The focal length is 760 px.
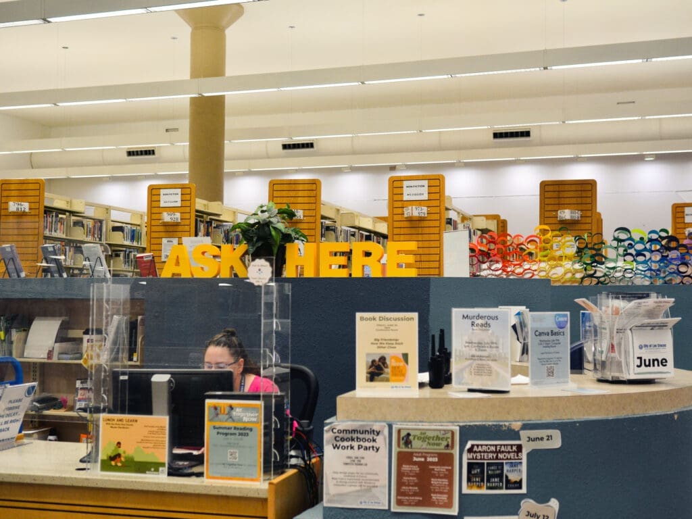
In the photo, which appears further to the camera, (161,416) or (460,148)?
(460,148)

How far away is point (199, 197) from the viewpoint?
945 centimetres

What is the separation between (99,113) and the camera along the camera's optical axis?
1478 cm

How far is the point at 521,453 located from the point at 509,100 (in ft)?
38.8

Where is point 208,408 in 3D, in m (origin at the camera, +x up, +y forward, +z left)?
(-0.51, 2.61, 0.47)

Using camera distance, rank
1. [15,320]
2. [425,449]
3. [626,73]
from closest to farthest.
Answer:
1. [425,449]
2. [15,320]
3. [626,73]

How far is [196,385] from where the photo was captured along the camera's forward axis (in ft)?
8.90

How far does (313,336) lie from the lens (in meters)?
4.16

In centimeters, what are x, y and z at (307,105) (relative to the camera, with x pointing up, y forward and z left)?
(280, 1385, 69)

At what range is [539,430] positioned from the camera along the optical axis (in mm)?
2258

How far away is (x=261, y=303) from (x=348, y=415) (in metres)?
0.63

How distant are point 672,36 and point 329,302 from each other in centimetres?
852

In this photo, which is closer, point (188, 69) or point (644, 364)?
point (644, 364)

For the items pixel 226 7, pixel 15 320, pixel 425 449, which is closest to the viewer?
pixel 425 449

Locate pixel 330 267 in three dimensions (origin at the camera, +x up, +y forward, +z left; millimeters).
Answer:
(-48, 4379, 91)

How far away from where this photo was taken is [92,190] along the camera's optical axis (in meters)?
16.3

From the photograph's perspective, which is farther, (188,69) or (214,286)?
(188,69)

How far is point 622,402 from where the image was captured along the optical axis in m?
2.35

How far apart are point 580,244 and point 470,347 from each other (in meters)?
3.34

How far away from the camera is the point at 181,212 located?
8.00 m

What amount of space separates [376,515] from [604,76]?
11.2 m

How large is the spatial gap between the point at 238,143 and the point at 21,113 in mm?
4514

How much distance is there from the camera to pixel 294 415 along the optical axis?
3680 millimetres
